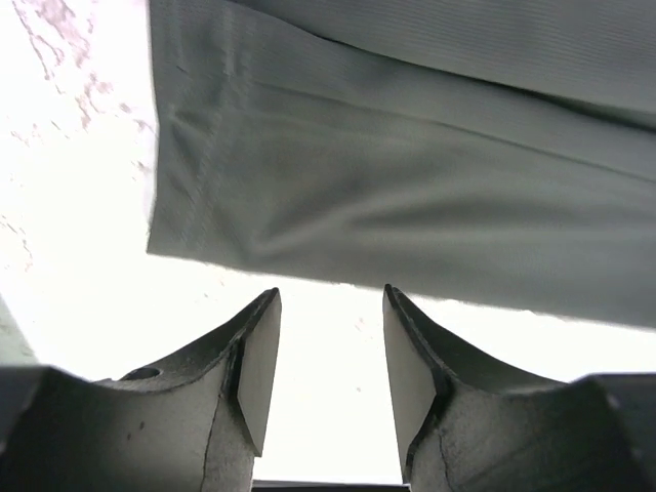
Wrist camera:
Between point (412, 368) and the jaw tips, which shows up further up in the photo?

The jaw tips

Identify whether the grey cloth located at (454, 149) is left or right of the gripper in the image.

right

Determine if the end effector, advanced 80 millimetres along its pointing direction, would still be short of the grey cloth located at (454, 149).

No

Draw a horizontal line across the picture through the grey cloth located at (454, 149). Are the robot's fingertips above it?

No

